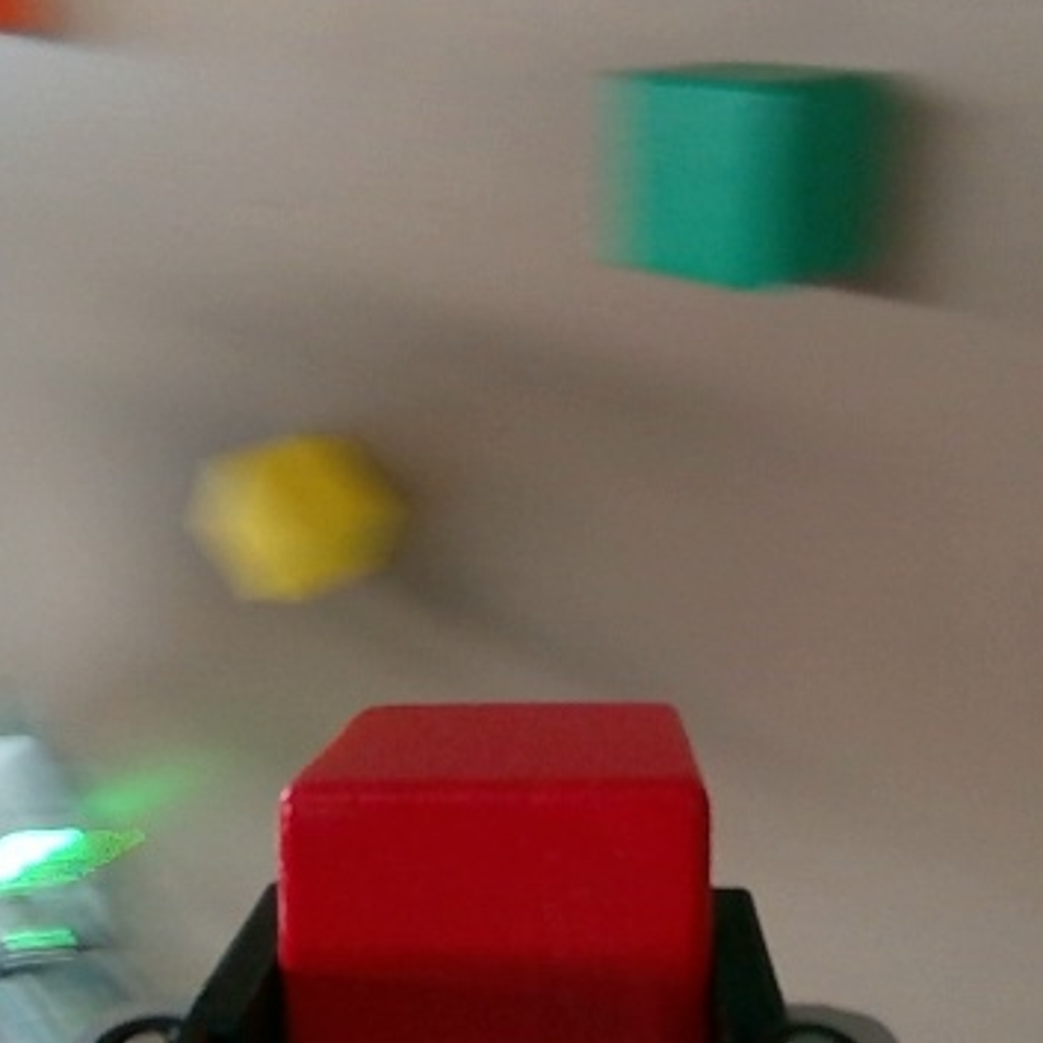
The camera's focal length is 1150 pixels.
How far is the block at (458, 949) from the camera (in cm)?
13.1
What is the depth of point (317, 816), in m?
0.13
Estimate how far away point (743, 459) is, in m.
0.36
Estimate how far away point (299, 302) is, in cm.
49.4
